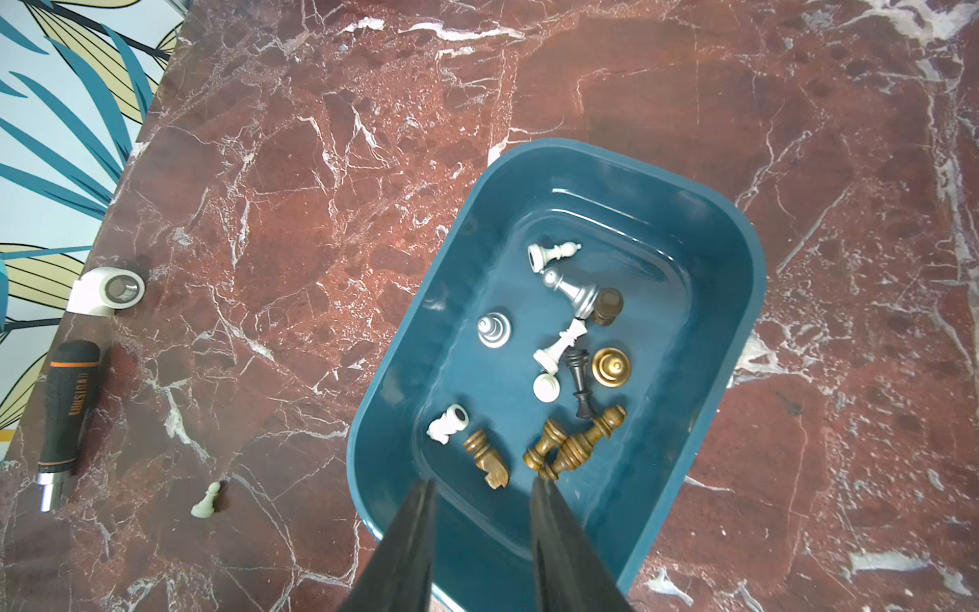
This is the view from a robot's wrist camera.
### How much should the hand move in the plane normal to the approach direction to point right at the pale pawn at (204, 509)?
left: 0.237 m / down: 0.192 m

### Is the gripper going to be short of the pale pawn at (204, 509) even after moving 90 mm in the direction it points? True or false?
true

